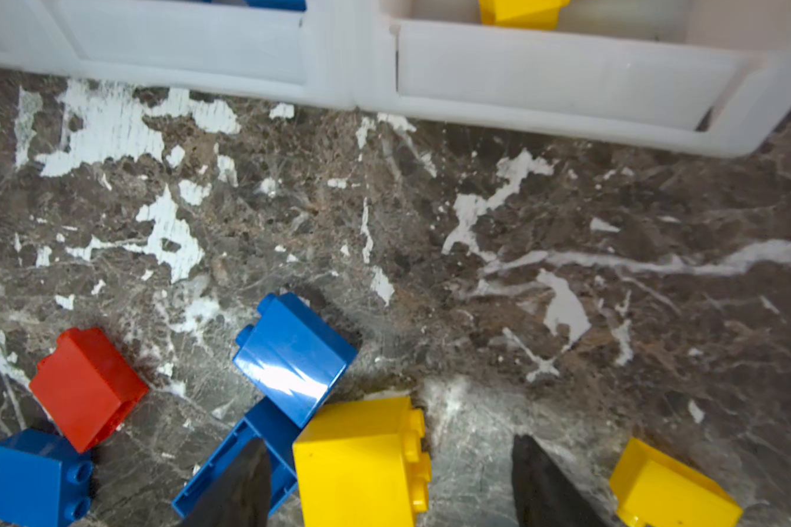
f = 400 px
right or left: where does the blue lego at [40, 472] have to go to get to the yellow lego at [361, 462]? -> Right.
To get to the blue lego at [40, 472] in this view, which way must the blue brick at [294, 356] slide, left or right? -> Left.
Gripper should close in on the yellow lego at [361, 462]. Down or up in the image? -> Down.
Hey, in this wrist-cam shot, is the yellow lego at [361, 462] down or up from the blue brick at [294, 356]? -> Down.
Relative to where the blue lego at [40, 472] is in the frame, is the blue brick at [294, 356] up or down? -> Up.
Does 4 cm of forward motion overshoot the blue brick at [294, 356], in terms of where the gripper's fingertips end up? (Y/N) -> N.
